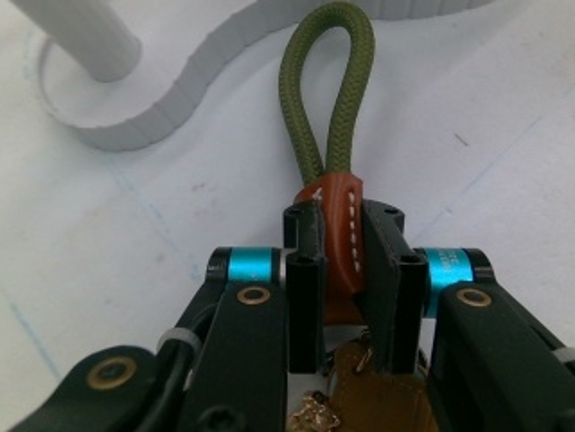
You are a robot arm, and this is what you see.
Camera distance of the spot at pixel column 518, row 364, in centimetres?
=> Around 5.3 cm.
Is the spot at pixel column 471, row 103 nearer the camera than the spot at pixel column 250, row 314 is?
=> No.
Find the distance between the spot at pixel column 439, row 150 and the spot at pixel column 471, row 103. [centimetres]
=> Around 2.0 cm.
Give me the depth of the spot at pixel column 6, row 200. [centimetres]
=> Around 14.4 cm.
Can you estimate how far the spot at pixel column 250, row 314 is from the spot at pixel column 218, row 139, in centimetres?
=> Around 8.4 cm.
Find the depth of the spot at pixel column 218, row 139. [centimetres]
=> Around 13.6 cm.
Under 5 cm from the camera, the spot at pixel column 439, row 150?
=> No.
